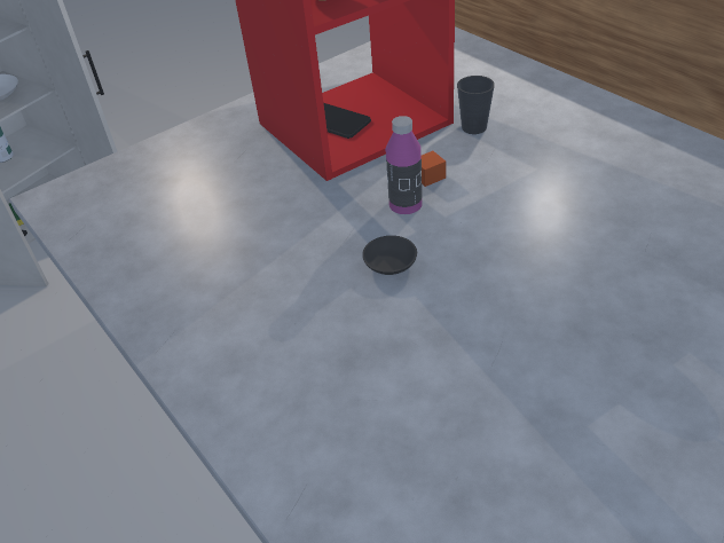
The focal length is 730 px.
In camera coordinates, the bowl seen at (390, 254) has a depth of 109.2 cm.
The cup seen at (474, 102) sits 126.6 cm from the camera.
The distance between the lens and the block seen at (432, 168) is 119.9 cm.
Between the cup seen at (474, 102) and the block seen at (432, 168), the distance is 16.3 cm.
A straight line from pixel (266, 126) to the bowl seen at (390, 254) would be 44.2 cm long.
